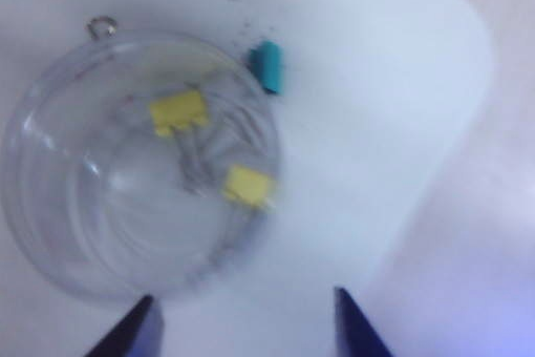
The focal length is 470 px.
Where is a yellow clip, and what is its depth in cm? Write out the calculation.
Pixel: (180, 110)
Edges: (153, 120), (205, 106)
Apparent size = √((205 − 153)² + (120 − 106)²) = 54 px
Actual size ≈ 2.7 cm
Distance = focal length × actual size ÷ apparent size = 470 × 2.7 ÷ 54 = 23.5 cm
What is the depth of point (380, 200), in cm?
22.9
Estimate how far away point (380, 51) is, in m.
0.253
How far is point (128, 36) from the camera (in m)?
0.253
